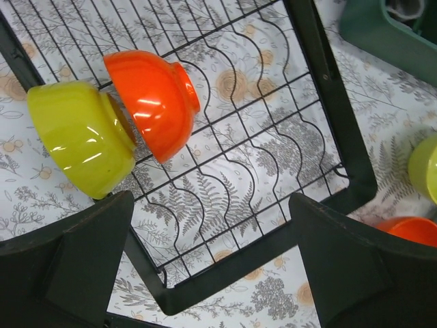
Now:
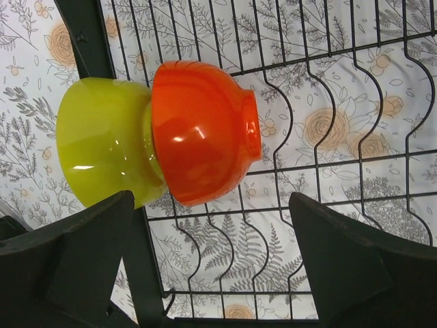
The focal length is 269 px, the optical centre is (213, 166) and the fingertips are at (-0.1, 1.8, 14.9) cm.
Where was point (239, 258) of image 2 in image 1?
[206, 211]
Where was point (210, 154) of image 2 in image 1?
[169, 116]
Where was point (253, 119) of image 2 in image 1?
[187, 81]
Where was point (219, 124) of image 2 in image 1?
[167, 91]
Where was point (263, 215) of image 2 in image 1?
[212, 166]
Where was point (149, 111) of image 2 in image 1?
[106, 98]
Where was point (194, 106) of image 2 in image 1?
[147, 80]
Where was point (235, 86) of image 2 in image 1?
[166, 62]
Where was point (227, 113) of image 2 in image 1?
[169, 82]
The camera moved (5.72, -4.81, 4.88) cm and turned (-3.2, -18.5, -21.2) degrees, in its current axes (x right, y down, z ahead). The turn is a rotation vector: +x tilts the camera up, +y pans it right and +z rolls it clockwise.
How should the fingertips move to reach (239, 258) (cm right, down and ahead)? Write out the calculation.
Same point in image 1: (206, 211)
Lens distortion: small
With the camera's turn undone = (206, 211) rotated by (3.2, 18.5, 21.2) degrees = (279, 208)
Parallax in y = 208 − 258 = -50 px
Pixels from centre = 208 − 166 = 42 px
Depth = (focal length × move down − pixels from centre × move ahead) ÷ parallax = (269 × (-4.81) − 42 × 4.88) ÷ (-50) = (-1293.89 − 204.96) ÷ (-50) = -1498.85 ÷ (-50) = 30.0 cm
Right of the camera = (x − centre x) × depth ÷ focal length = (239 − 213) × 30.0 ÷ 269 = 2.9 cm
Down from the camera = (y − centre y) × depth ÷ focal length = (258 − 166) × 30.0 ÷ 269 = 10.3 cm
Offset = (right, down, depth) − fingertips = (2.9, 10.3, 30.0) − (-0.1, 1.8, 14.9) = (3.0, 8.5, 15.1) cm
Between the fingers? no
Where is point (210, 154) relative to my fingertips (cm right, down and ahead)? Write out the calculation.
Same point in image 1: (169, 116)
Lens distortion: small
With the camera's turn undone = (169, 116) rotated by (3.2, 18.5, 21.2) degrees = (279, 103)
Parallax in x = 279 − 210 = 69 px
Pixels from centre = 279 − 213 = 66 px
Depth = (focal length × move right − pixels from centre × move ahead) ÷ parallax = (269 × 5.72 − 66 × 4.88) ÷ 69 = (1538.68 − 322.08) ÷ 69 = 1216.6 ÷ 69 = 17.6 cm
Right of the camera = (x − centre x) × depth ÷ focal length = (210 − 213) × 17.6 ÷ 269 = -0.2 cm
Down from the camera = (y − centre y) × depth ÷ focal length = (154 − 166) × 17.6 ÷ 269 = -0.8 cm
Offset = (right, down, depth) − fingertips = (-0.2, -0.8, 17.6) − (-0.1, 1.8, 14.9) = (-0.1, -2.6, 2.7) cm
Between the fingers? no
